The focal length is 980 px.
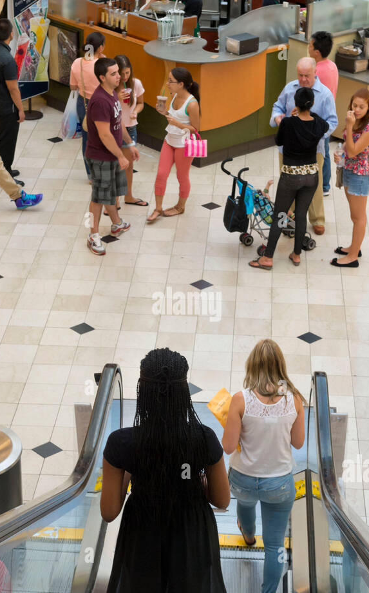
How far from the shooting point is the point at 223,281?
7.90 m

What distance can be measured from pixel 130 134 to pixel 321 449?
528 cm

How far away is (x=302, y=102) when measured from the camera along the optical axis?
23.5 feet

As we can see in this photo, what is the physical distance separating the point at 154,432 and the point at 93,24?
846 cm

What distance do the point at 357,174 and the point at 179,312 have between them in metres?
1.79

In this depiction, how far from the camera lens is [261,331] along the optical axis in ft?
23.6

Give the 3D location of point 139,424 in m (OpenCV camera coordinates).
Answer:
(-0.14, 0.40, 3.06)

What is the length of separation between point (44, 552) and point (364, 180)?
4900mm

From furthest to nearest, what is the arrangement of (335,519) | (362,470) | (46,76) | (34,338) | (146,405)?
(46,76) → (34,338) → (362,470) → (335,519) → (146,405)

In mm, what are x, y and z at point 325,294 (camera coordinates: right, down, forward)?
(1116, -12, 7722)

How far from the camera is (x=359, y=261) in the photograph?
324 inches

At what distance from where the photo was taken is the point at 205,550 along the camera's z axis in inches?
126

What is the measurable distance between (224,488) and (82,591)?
1397mm

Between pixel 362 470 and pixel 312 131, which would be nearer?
pixel 362 470

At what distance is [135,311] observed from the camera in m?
7.43

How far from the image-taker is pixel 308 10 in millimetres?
9913

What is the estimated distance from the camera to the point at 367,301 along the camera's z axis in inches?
301

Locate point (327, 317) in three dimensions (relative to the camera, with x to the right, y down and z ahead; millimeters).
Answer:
(1085, 159, 7399)

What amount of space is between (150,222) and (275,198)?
4.29 ft

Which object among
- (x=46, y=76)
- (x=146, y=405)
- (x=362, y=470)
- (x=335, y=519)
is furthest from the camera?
(x=46, y=76)

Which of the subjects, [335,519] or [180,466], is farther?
[335,519]

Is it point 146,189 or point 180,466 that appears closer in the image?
point 180,466

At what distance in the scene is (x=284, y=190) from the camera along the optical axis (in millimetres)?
7626
